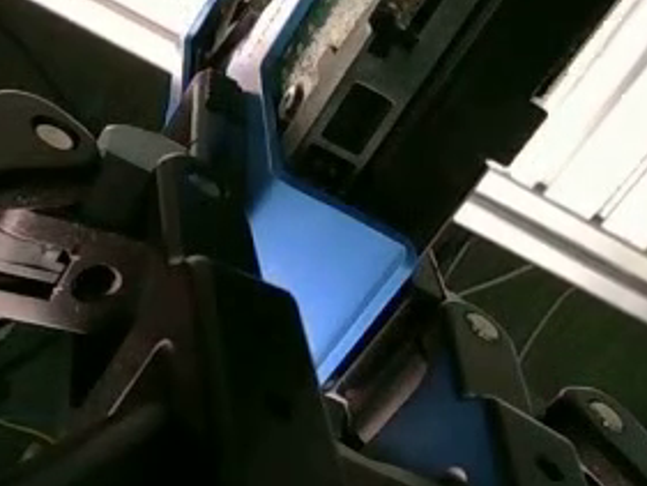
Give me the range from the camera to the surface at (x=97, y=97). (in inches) 52.9 in
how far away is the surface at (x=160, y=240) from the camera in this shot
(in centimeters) 10.4 cm
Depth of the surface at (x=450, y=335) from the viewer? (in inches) 4.9 in
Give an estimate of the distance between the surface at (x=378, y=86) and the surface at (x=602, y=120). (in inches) 15.8 in
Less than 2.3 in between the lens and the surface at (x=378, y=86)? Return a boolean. false
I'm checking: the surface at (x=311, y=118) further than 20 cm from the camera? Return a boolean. false
